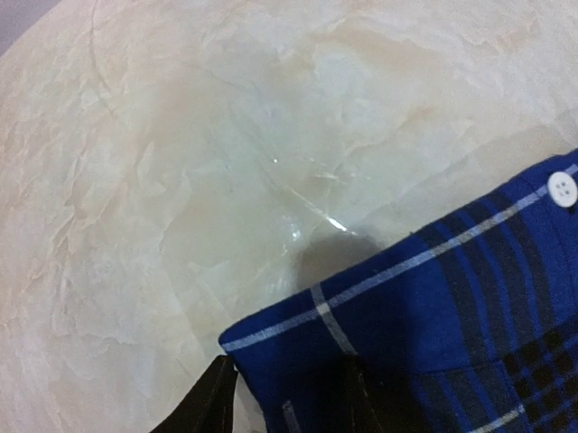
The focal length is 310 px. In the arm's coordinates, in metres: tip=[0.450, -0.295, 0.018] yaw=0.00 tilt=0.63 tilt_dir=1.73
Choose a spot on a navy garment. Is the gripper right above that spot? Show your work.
Navy garment: pixel (462, 311)
Where the gripper would land: (287, 370)
Gap right in the picture: about 0.054 m
Gap up in the picture: about 0.020 m
Picture right, in the arm's axes = (cos(yaw), sin(yaw)) = (cos(0.00), sin(0.00)) = (1.000, 0.000)
Picture up, in the arm's axes = (-sin(yaw), cos(yaw)) = (0.000, 1.000)
Move = gap right * picture right + gap up * picture up = 0.054 * (1.000, 0.000) + 0.020 * (0.000, 1.000) = (0.054, 0.020) m
Goal = tip + move = (0.450, -0.295) + (0.054, 0.020) = (0.504, -0.275) m
Distance to move = sqrt(0.054^2 + 0.020^2) = 0.058 m
Lined up (within 0.02 m)? 0.058 >= 0.02, so no
